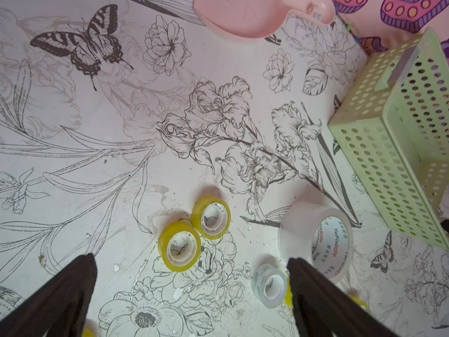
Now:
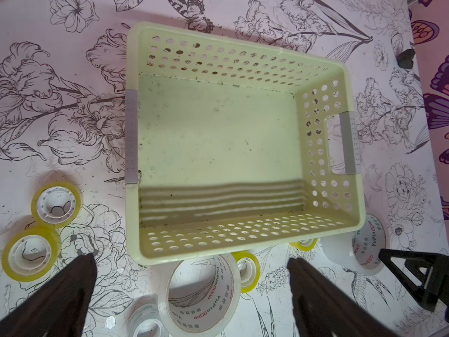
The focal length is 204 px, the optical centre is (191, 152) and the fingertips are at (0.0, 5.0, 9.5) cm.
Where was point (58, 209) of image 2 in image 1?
[208, 221]
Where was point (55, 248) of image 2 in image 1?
[198, 254]
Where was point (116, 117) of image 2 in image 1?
[268, 170]
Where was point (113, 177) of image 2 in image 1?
[246, 216]
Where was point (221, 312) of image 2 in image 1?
out of view
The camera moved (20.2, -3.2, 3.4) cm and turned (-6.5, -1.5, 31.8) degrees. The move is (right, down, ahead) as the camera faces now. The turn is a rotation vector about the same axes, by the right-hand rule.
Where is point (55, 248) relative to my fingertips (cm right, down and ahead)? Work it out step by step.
In image 1: (198, 254)
Lens distortion: small
With the camera's turn undone = (198, 254) rotated by (6.5, 1.5, -31.8) degrees = (247, 209)
Shift in x = 247 - 55 = 192 px
Pixels from centre = 247 - 191 = 56 px
Depth = (focal length * move right - pixels from centre * move ahead) / shift = (204 * 20.2 - 56 * 3.4) / 192 = (4120.8 - 190.4) / 192 = 3930.4 / 192 = 20.5 cm
Right of the camera ~ -13.6 cm
Down from the camera ~ 9.1 cm
From the fingertips = (right, down, depth) - fingertips = (-13.6, 9.1, 20.5) - (0.0, 5.0, 9.5) = (-13.6, 4.1, 11.0) cm
Is that point where the fingertips would close? no
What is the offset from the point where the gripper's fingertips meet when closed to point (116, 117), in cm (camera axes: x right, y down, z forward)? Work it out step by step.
In image 1: (268, 170)
Lens distortion: small
With the camera's turn undone = (268, 170) rotated by (6.5, 1.5, -31.8) degrees = (266, 103)
Shift in x = 266 - 116 = 150 px
Pixels from centre = 266 - 191 = 75 px
Depth = (focal length * move right - pixels from centre * move ahead) / shift = (204 * 20.2 - 75 * 3.4) / 150 = (4120.8 - 255) / 150 = 3865.8 / 150 = 25.8 cm
Right of the camera ~ -9.3 cm
Down from the camera ~ -4.1 cm
From the fingertips = (right, down, depth) - fingertips = (-9.3, -4.1, 25.8) - (0.0, 5.0, 9.5) = (-9.3, -9.1, 16.3) cm
Is that point where the fingertips would close? no
